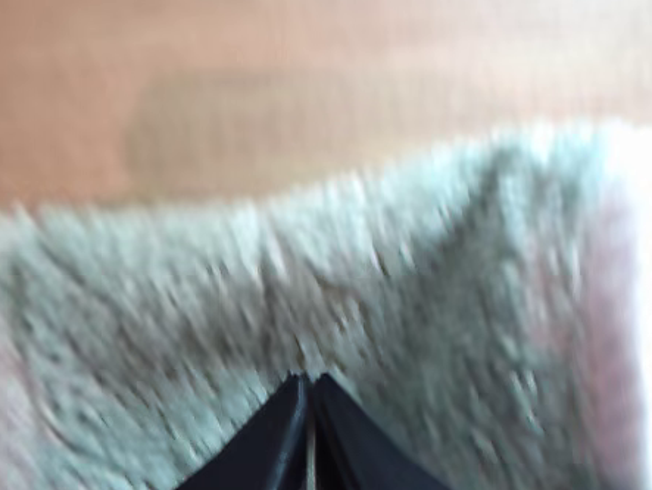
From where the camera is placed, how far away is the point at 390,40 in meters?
0.168

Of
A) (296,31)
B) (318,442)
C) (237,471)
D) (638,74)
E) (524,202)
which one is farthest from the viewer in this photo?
(638,74)

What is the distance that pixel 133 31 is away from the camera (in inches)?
5.96

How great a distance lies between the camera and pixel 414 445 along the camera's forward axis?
0.414 ft

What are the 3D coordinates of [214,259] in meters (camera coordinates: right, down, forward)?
(-0.021, 0.003, 0.126)

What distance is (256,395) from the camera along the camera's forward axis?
124 mm

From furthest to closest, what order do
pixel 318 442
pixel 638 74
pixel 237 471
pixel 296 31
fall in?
pixel 638 74 → pixel 296 31 → pixel 318 442 → pixel 237 471

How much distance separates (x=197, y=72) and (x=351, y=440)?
0.094m

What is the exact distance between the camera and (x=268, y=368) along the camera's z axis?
0.411 feet

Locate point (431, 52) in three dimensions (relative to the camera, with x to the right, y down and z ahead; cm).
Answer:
(2.7, -4.9, 17.0)

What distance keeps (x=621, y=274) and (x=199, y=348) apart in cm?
8.1

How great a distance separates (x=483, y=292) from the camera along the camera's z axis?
12.9cm

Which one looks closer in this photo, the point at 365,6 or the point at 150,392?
the point at 150,392

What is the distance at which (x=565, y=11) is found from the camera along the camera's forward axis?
18.2 cm

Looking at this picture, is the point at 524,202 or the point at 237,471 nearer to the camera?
the point at 237,471

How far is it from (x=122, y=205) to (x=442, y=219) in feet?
0.226

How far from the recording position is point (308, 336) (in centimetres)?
12.7

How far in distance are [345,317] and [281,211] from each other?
2.5 centimetres

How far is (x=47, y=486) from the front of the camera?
115 millimetres

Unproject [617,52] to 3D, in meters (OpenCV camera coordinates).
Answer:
(0.078, -0.052, 0.185)
